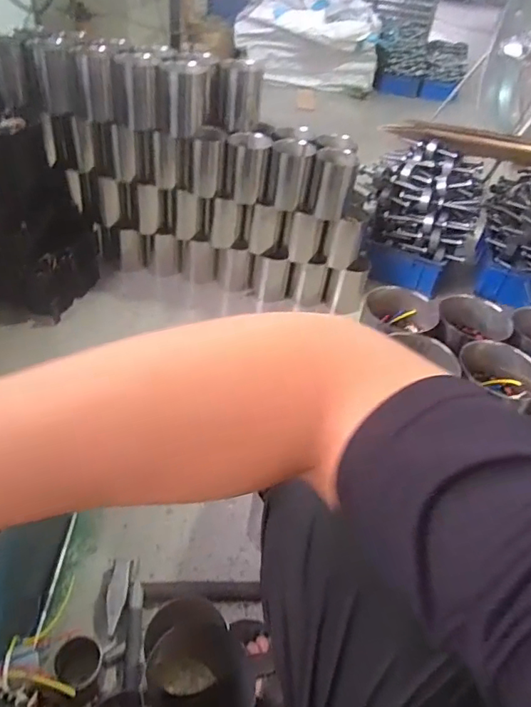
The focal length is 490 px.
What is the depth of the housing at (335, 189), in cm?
139.8
